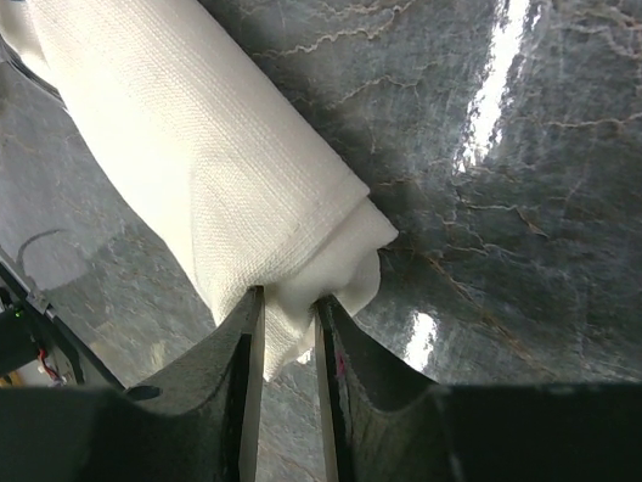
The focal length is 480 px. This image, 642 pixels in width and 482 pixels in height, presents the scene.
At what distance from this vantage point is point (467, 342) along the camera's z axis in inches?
5.18

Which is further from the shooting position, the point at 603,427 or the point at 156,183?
the point at 156,183

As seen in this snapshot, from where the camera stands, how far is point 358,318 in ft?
0.516

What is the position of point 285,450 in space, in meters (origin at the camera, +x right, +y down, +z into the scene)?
(-0.017, 0.101, 0.230)

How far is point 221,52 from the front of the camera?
13.2 cm

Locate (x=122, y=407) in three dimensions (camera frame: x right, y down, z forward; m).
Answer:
(-0.017, 0.014, 0.039)

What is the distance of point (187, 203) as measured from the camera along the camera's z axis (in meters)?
0.146

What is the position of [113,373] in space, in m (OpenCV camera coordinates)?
(-0.171, 0.109, 0.384)

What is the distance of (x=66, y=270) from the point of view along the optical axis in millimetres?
364

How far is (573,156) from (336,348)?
0.205 feet

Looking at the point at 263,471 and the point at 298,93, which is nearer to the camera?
the point at 298,93

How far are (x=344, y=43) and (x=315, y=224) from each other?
4.6 cm

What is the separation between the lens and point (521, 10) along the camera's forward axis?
0.092 meters

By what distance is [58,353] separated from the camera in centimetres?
45.2

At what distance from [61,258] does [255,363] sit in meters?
0.296

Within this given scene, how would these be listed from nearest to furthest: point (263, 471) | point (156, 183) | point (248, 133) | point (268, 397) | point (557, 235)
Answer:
point (557, 235)
point (248, 133)
point (156, 183)
point (268, 397)
point (263, 471)

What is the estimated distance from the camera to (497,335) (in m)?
0.124

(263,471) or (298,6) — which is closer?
(298,6)

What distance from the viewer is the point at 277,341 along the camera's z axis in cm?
14.5

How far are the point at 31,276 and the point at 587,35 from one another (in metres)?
0.506

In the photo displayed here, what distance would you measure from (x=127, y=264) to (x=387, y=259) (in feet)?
0.619

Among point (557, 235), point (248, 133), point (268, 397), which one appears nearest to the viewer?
point (557, 235)
